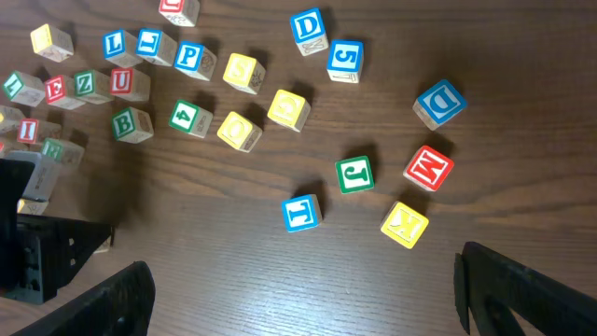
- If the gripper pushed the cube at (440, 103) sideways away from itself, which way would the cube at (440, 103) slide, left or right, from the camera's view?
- right
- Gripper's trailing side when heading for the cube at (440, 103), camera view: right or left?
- left
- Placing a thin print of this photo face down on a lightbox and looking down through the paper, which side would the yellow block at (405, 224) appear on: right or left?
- left
